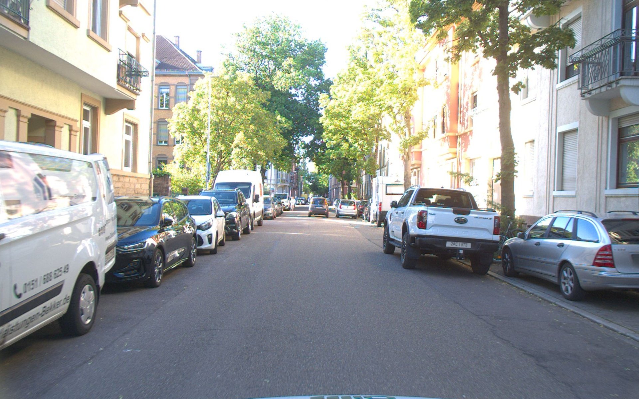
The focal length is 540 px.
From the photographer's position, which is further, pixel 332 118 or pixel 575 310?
pixel 332 118

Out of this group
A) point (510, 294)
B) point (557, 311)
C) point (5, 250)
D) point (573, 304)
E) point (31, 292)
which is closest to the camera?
point (5, 250)

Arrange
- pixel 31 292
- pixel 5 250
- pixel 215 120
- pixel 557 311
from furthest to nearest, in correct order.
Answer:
1. pixel 215 120
2. pixel 557 311
3. pixel 31 292
4. pixel 5 250

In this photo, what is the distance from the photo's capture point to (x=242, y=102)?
40.6 meters

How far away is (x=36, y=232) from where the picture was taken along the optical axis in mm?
4735

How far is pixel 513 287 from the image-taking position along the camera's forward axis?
404 inches

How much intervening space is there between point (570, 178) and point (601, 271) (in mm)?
9813

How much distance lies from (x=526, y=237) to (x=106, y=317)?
804 cm

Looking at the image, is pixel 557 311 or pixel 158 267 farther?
pixel 158 267

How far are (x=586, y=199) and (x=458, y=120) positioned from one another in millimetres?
14420

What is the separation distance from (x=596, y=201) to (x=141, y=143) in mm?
16536

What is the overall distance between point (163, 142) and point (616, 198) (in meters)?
59.2

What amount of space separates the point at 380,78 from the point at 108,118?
14.5 meters

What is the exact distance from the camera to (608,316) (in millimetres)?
7659

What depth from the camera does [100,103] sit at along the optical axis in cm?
1735

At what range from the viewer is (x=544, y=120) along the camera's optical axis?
18.7 m

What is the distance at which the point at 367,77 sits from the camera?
2711 cm

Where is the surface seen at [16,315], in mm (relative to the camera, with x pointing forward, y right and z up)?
(4307, -2474, -911)

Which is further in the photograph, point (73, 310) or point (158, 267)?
point (158, 267)

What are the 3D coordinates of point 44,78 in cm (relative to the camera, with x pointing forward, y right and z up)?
(1359, -708, 283)

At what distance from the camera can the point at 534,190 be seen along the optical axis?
19385mm

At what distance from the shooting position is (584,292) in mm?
8827

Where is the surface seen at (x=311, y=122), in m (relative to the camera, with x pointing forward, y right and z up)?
(68.73, -1.70, 8.97)
